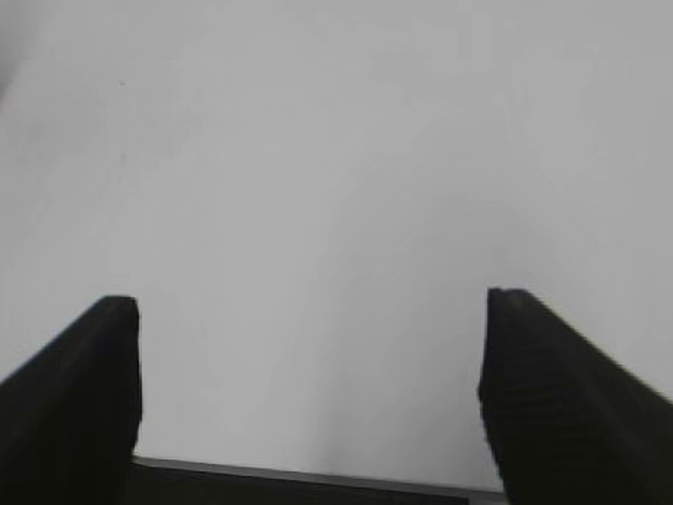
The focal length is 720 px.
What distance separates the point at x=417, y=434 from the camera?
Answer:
That's 35.0 centimeters.
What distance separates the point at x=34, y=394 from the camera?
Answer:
That's 8.7 centimeters.
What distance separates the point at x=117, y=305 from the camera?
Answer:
That's 11.2 centimeters.
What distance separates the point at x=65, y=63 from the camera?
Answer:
That's 47.3 centimeters.
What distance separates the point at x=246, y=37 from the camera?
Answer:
That's 48.4 centimeters.
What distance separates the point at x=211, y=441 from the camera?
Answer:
That's 34.9 centimeters.
